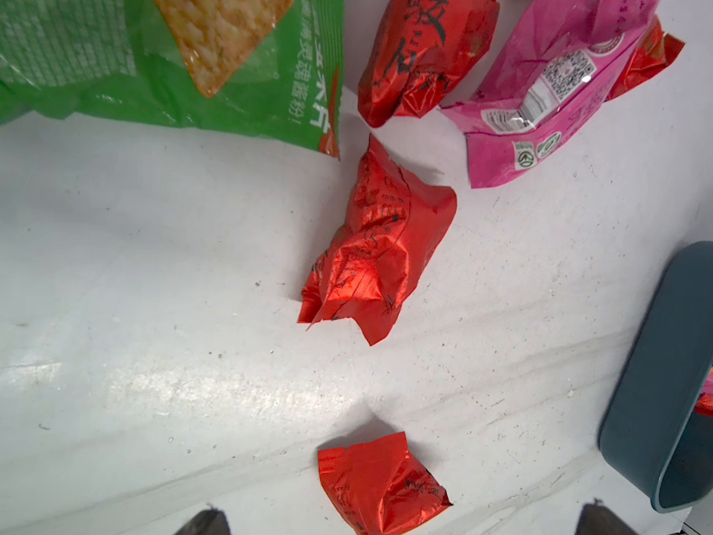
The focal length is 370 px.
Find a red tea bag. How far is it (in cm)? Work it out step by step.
Pixel: (386, 495)
Edges: (355, 444), (409, 529)
Size in pixels = √((409 - 355)² + (529 - 444)²) = 101 px
Actual size ≈ 5.7 cm
Depth = focal length × actual size / size in pixels = 370 × 5.7 / 101 = 20.9 cm
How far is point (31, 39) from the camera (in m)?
0.098
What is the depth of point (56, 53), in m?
0.102
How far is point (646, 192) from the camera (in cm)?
30.2
